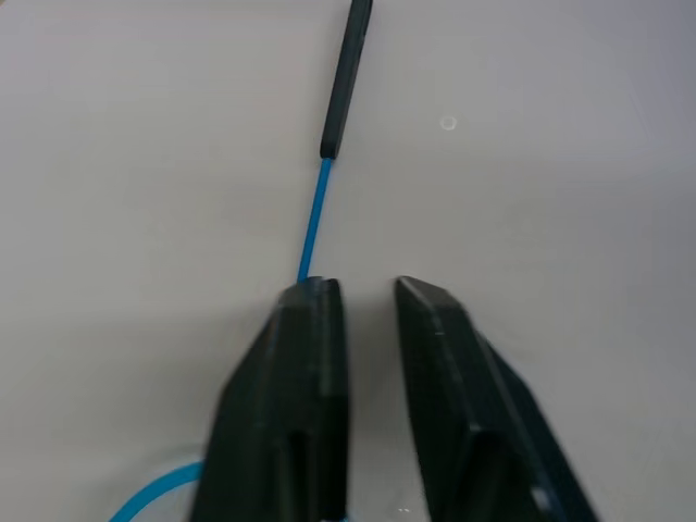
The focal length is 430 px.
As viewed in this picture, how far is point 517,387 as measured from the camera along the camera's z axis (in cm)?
6.5

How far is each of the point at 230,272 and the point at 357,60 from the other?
0.061m

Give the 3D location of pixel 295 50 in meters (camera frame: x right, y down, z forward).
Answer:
(-0.013, -0.054, 0.110)

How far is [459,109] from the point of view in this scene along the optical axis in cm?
10.5

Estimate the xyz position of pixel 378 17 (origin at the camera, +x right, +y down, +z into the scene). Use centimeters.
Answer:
(0.8, -6.1, 10.8)

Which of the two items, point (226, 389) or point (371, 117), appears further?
point (371, 117)

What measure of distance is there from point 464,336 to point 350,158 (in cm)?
5.5

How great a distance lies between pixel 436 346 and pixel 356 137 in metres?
0.059

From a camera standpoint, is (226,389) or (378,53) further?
(378,53)

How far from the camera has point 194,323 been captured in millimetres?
104

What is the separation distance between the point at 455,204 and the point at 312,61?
0.051 meters

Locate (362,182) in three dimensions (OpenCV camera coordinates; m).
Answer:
(0.004, -0.019, 0.105)

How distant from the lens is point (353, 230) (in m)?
0.104

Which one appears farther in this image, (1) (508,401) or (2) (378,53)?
(2) (378,53)

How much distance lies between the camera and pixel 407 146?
10.4 centimetres

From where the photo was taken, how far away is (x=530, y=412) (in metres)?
0.063

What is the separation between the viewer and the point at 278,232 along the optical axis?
0.106 m

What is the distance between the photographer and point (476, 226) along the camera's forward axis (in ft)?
0.335

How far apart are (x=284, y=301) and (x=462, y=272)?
46 mm

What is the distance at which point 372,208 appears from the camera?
104mm
